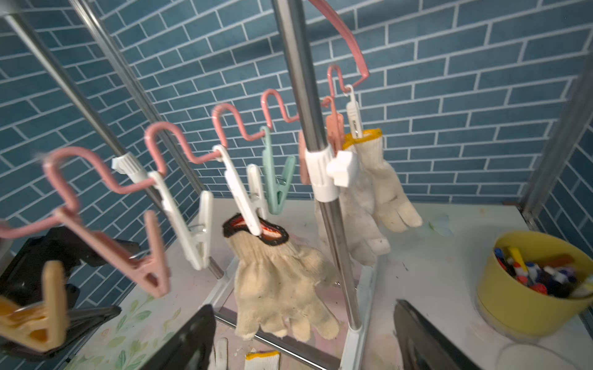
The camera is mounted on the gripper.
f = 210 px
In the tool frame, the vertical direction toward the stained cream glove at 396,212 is down.
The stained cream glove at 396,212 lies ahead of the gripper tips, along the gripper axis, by 0.176 meters.
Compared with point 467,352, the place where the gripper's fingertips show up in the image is higher.
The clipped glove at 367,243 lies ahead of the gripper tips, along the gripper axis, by 0.166 meters.
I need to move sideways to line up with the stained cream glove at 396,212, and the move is 0.128 meters to the right.
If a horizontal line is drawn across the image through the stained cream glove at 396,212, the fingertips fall below it.
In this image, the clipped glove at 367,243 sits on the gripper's right.
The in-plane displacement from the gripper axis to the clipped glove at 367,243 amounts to 0.093 meters to the right and 0.101 meters down.
